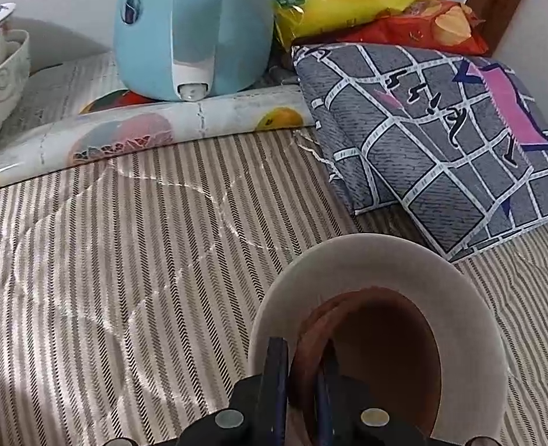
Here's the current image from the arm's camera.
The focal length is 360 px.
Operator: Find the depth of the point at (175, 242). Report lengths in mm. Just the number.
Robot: 217
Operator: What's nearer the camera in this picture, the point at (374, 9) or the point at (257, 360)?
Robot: point at (257, 360)
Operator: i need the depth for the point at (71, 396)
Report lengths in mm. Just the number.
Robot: 153
